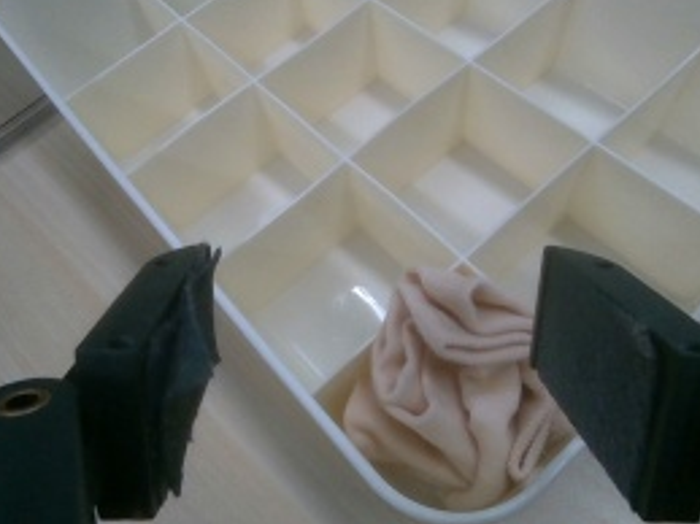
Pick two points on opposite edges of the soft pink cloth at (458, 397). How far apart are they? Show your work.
True size ≈ 5.8 cm
Opposite edges: (413, 471), (516, 303)
Size in the image = √((516 − 413)² + (471 − 303)²) = 197 px
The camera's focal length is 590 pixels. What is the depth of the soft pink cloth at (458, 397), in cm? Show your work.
Distance = focal length × true size / size in the image = 590 × 5.8 / 197 = 17.4 cm
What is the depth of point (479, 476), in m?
0.165
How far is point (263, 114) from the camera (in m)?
0.256
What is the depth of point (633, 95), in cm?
25.8
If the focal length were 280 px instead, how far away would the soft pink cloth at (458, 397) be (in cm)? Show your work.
Distance = focal length × true size / size in the image = 280 × 5.8 / 197 = 8.2 cm
